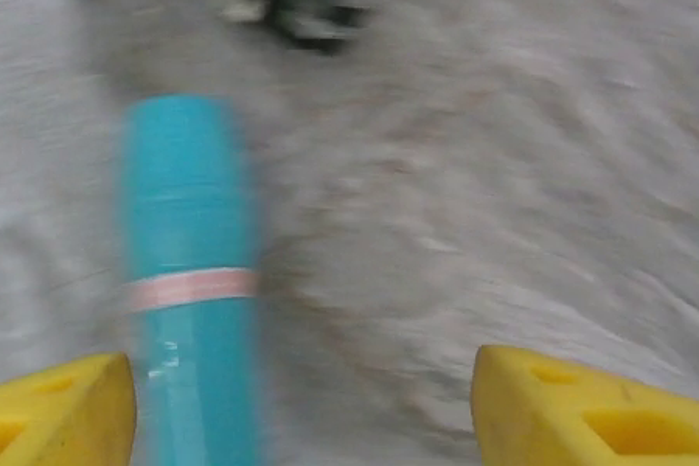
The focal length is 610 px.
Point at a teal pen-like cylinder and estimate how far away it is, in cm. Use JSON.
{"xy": [190, 215], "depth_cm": 18.9}
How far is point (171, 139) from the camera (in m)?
0.198
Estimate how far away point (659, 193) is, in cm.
30.1
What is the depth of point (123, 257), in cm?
22.0
